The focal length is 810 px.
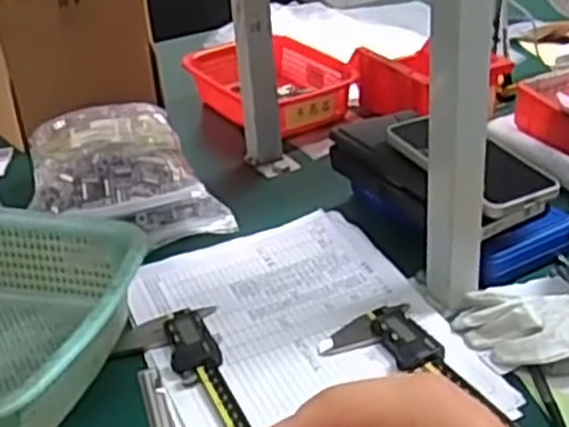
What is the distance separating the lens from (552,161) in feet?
2.491

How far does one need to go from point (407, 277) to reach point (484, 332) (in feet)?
0.310

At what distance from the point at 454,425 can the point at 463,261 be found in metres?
0.450

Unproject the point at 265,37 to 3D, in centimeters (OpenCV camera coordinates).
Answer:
(-1.7, -16.9, 78.7)

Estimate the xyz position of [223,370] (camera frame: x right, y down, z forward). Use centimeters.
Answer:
(-4.3, 11.3, 58.1)

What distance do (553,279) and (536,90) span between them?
26.5cm

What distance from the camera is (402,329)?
587 mm

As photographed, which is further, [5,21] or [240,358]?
[5,21]

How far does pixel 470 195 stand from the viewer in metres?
0.574

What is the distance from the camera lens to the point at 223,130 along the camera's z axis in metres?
1.006

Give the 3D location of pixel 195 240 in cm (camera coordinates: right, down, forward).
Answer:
(-7.8, 2.4, 72.8)

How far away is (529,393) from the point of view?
1.759 feet

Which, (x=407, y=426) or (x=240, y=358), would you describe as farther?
(x=240, y=358)

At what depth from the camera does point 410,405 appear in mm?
168

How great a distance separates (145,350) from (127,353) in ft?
0.043

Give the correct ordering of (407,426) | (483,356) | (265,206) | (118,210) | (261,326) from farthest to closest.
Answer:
(265,206), (118,210), (261,326), (483,356), (407,426)

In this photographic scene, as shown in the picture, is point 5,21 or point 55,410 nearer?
point 55,410

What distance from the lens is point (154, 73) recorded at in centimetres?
95.7

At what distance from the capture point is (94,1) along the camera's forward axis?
34.96 inches

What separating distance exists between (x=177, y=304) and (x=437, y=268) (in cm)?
21.1

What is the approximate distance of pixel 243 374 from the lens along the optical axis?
58.0 centimetres

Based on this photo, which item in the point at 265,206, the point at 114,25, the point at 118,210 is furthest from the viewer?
the point at 114,25

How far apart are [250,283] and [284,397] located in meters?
0.143
